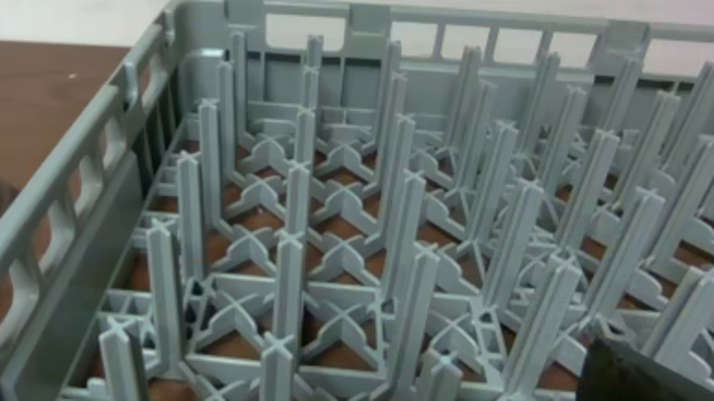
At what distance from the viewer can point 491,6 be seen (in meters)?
0.582

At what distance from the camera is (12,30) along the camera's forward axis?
569 mm

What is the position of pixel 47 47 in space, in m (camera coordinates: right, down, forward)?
(-0.315, -0.156, 0.569)

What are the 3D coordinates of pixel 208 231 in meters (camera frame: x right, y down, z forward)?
(-0.091, 0.019, 0.357)

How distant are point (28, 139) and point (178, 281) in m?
0.266

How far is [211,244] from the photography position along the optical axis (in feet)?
1.148

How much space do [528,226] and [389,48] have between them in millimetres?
206

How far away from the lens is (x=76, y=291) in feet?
0.870

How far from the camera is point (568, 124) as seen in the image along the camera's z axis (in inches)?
16.84

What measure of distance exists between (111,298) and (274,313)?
0.280 feet

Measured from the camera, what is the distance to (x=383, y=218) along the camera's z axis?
1.180ft

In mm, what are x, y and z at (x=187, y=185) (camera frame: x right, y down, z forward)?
(-82, -7, 281)

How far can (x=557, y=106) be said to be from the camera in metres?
0.474

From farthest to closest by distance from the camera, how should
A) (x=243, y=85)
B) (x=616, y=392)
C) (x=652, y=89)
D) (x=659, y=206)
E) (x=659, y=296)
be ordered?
(x=652, y=89) → (x=243, y=85) → (x=659, y=296) → (x=659, y=206) → (x=616, y=392)

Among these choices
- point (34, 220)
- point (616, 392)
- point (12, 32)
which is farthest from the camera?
point (12, 32)

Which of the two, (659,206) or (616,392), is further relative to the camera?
(659,206)

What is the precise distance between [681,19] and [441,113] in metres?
0.289

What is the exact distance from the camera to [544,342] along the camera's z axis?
261 mm

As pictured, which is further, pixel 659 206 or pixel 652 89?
pixel 652 89

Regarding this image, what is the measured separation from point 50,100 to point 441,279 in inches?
14.31

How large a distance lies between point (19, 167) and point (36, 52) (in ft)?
0.691

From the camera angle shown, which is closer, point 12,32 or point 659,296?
point 659,296

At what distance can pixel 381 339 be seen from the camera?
299mm
